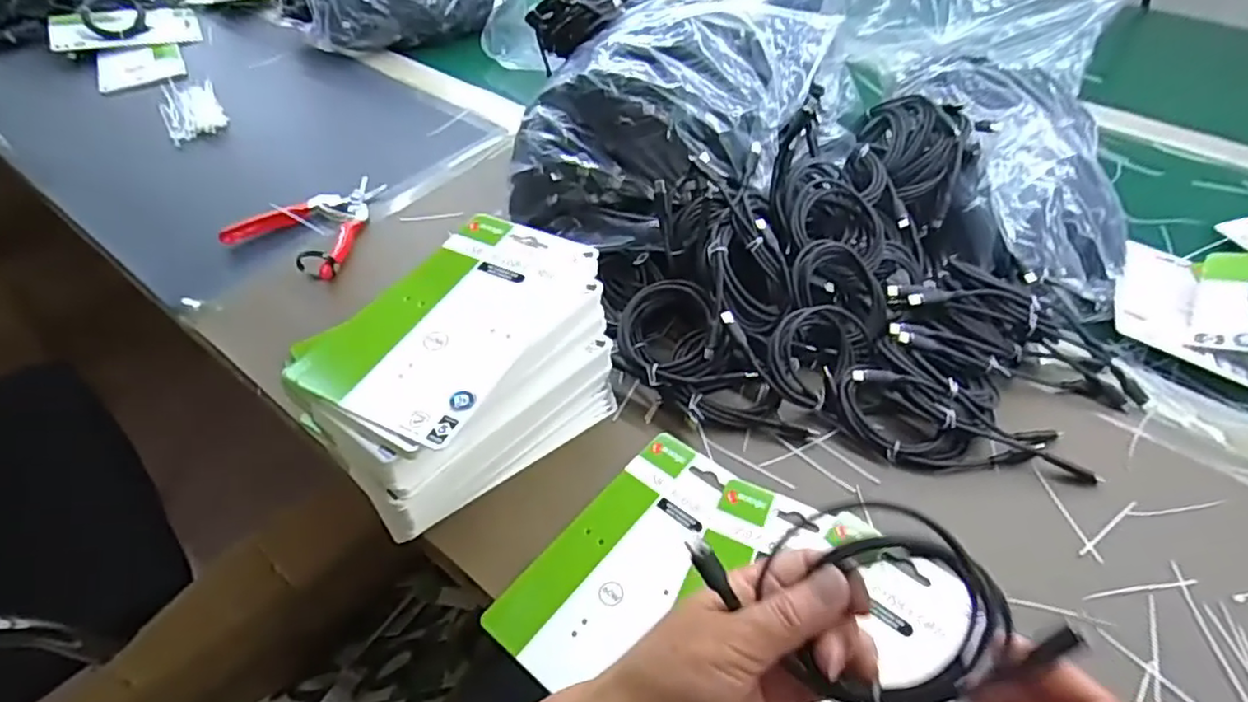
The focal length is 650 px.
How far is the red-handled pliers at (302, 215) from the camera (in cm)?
63.9
